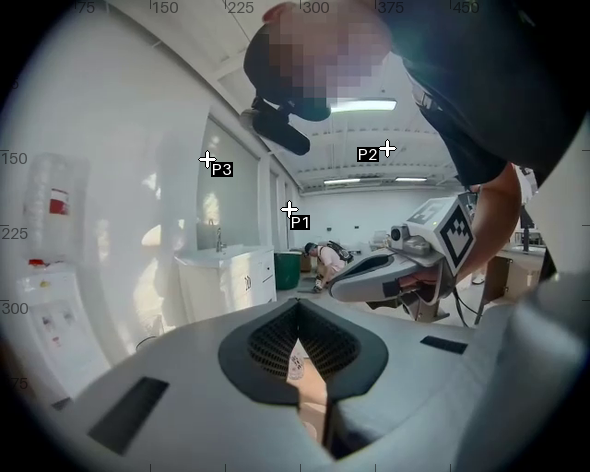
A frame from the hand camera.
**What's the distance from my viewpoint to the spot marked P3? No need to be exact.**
1.6 m

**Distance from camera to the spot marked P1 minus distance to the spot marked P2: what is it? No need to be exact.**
1.8 m

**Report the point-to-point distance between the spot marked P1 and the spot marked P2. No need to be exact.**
3.6 m

